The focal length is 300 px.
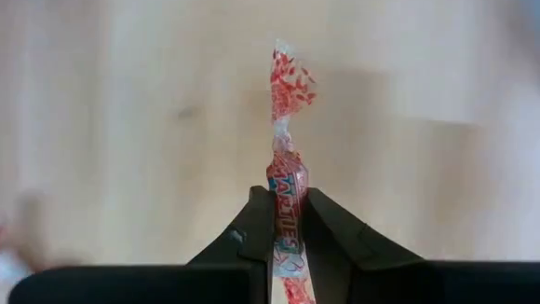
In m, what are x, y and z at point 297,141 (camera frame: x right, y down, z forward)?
(0.013, -0.005, 0.148)

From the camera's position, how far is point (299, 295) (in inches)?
4.49

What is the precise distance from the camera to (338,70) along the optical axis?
0.144 meters

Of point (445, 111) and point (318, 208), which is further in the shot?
point (445, 111)

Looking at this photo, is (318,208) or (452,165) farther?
(452,165)

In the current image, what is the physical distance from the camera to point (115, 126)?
148mm

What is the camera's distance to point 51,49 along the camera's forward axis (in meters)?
0.142

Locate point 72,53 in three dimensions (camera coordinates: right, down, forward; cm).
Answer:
(-9.5, -4.7, 14.3)

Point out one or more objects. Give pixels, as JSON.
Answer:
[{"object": "pink stick candy", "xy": [287, 134]}]

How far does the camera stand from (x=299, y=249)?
101 millimetres

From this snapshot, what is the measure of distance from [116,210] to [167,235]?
2.9 cm

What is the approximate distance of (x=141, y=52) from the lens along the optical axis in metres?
0.143

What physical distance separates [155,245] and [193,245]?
20 mm

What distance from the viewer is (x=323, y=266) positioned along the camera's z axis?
77mm

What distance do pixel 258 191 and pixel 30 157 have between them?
0.127 meters

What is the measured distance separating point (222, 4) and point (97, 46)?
0.208 feet

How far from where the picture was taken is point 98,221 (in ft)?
0.507
